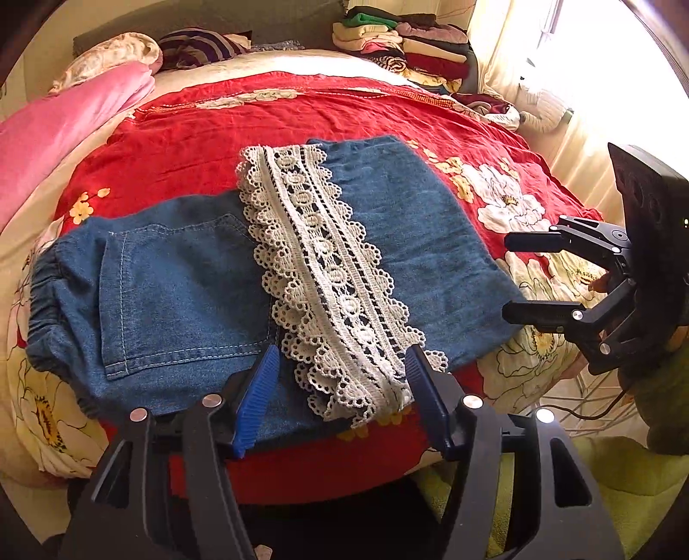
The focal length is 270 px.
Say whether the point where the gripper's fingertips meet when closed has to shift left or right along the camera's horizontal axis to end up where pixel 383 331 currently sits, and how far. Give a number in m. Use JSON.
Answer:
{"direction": "right", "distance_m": 0.023}

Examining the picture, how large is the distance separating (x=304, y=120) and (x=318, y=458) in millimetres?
375

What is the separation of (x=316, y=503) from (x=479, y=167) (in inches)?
16.55

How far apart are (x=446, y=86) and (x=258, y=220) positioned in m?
1.985

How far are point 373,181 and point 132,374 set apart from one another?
21.4cm

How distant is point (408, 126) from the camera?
38.2 centimetres

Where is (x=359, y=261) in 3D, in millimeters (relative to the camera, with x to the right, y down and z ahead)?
(10, -14, 160)

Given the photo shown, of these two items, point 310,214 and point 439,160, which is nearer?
point 310,214

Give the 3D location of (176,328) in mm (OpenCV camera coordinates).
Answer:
(-83, 22, 113)

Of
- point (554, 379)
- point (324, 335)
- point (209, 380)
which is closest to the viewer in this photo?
point (209, 380)

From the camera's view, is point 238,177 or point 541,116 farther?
point 541,116

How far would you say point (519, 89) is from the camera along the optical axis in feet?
3.788

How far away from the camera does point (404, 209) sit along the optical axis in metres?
0.199

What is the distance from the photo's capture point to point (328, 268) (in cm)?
15.0

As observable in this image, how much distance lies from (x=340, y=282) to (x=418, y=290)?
57 mm

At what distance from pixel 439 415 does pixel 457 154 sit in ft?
1.200

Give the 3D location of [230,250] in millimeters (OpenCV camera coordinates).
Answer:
(-71, -21, 156)

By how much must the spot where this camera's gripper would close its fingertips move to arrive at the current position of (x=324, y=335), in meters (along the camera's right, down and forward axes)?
(-0.009, -0.009, 0.000)

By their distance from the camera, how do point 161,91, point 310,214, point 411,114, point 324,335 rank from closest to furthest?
point 324,335
point 310,214
point 411,114
point 161,91

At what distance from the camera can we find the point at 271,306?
5.72 inches

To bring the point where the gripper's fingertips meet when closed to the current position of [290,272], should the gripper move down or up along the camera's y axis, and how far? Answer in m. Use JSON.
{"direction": "up", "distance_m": 0.041}

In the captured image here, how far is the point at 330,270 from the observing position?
0.495ft

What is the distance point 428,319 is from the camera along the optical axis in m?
0.161

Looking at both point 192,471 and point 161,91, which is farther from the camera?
point 161,91

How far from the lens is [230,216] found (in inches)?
6.57

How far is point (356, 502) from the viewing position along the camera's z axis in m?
0.148

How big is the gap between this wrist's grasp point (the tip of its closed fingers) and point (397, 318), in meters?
0.042
